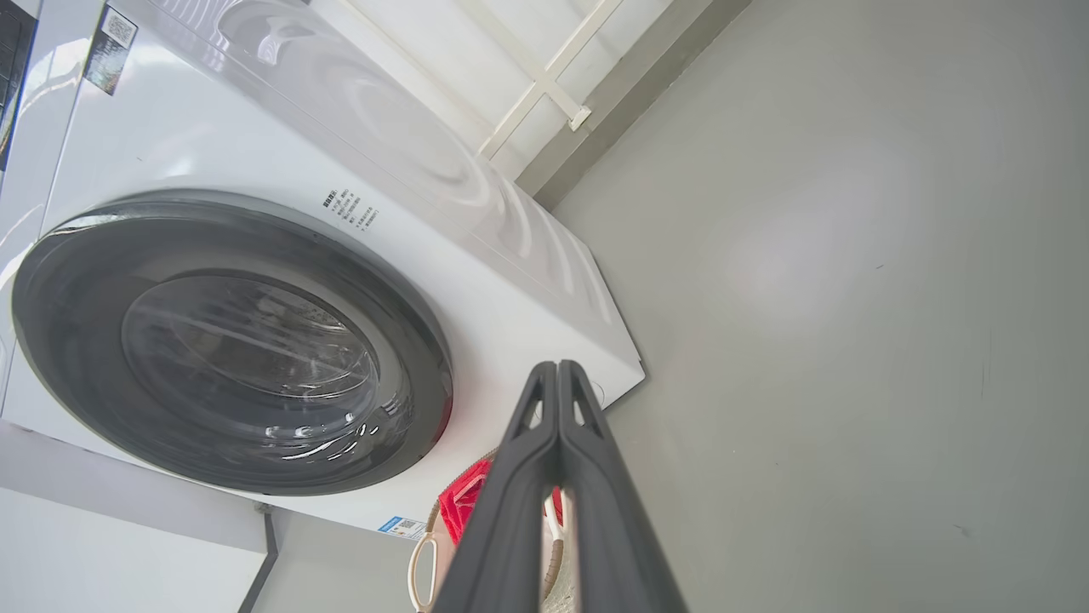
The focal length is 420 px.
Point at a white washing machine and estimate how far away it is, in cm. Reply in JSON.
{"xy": [296, 292], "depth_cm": 48.6}
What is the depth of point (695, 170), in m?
0.874
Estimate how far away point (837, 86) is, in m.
0.680
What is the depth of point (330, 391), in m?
0.647
